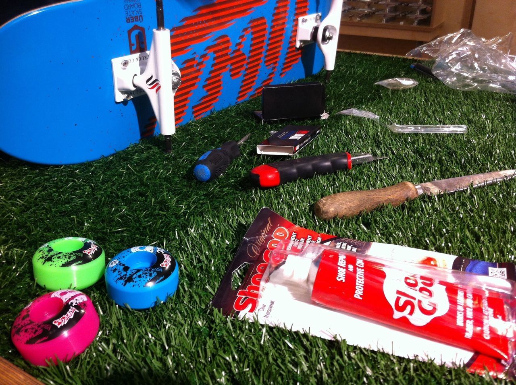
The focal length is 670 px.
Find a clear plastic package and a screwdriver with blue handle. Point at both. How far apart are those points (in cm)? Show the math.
Clear plastic package: pixel (427, 128), depth ≈ 93.5 cm
Screwdriver with blue handle: pixel (217, 160), depth ≈ 78.5 cm
Gap across the image ≈ 28.8 cm
Depth gap = 93.5 - 78.5 = 15.0 cm
Straight-line distance = sqrt(gap across the image^2 + depth gap^2) = sqrt(28.8^2 + 15.0^2) = 32.5 cm
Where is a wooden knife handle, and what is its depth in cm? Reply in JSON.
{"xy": [363, 200], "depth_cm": 70.2}
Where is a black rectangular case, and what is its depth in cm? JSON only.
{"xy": [292, 101], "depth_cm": 95.0}
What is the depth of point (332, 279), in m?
0.572
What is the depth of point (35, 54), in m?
0.734
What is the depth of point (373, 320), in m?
0.567
